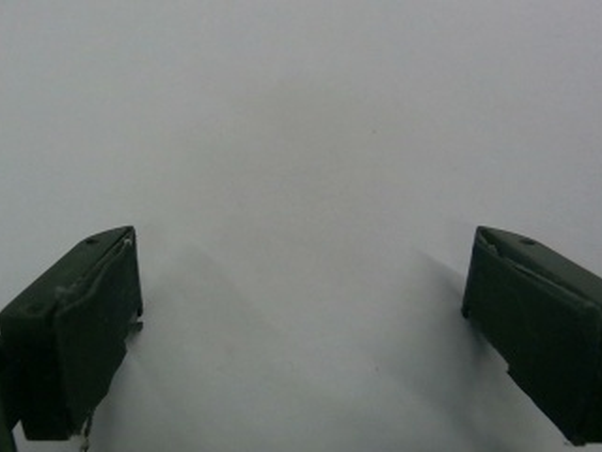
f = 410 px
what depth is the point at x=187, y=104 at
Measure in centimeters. 13.5 cm
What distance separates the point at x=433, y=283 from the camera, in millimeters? 112 mm
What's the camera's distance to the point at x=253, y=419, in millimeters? 93 mm
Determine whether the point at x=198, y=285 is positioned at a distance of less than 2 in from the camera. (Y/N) N
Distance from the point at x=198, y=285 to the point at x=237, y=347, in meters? 0.019 m
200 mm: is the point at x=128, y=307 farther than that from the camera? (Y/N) N
